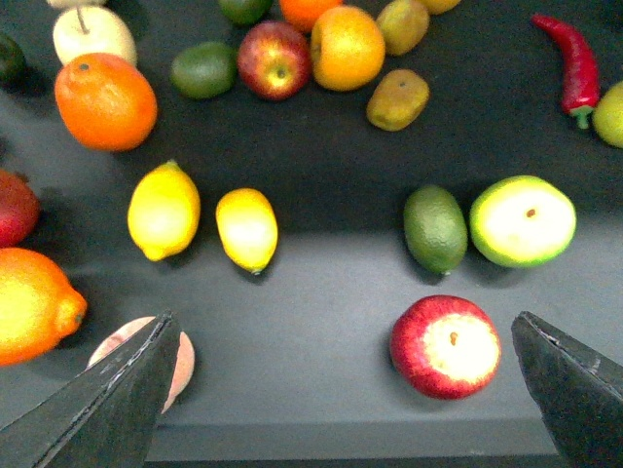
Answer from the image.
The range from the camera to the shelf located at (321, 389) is 0.33 metres.
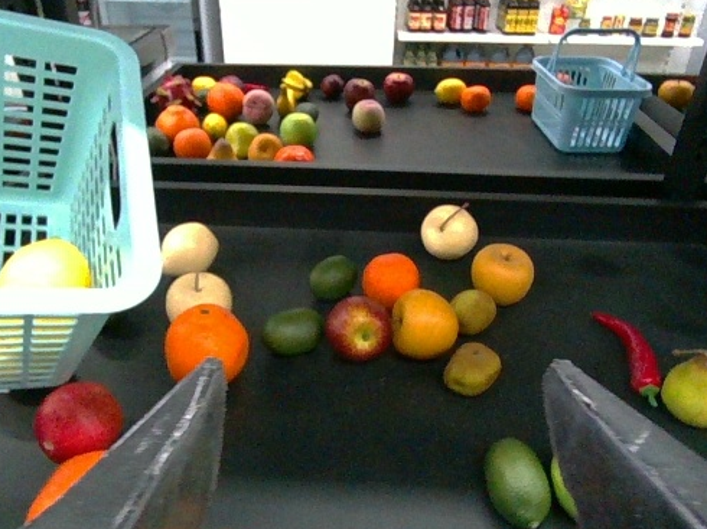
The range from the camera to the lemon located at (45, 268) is 0.43 metres.
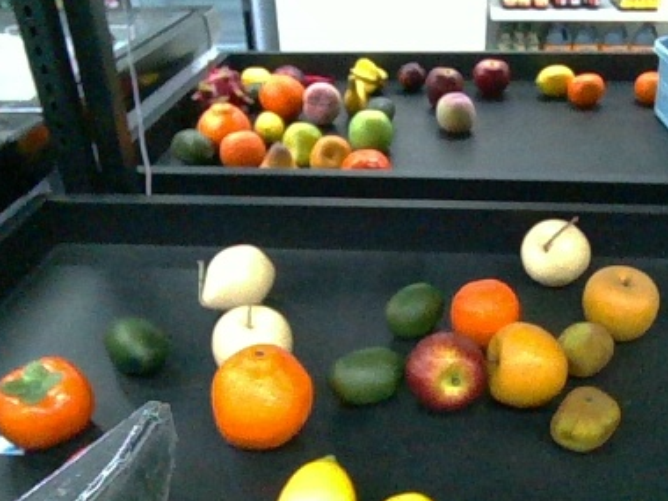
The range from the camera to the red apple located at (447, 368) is 0.67 metres.
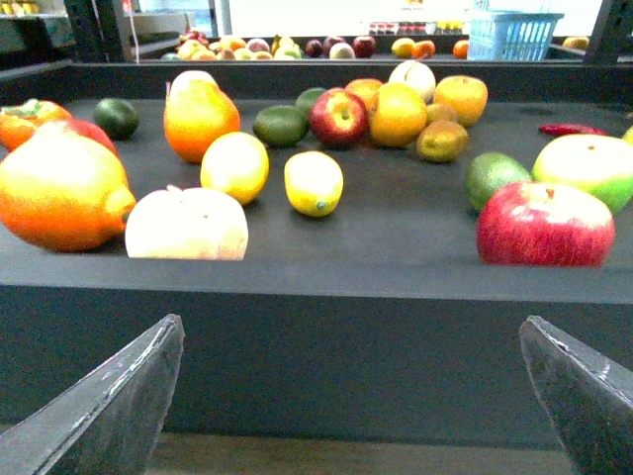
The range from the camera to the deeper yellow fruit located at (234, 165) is 0.37 metres.
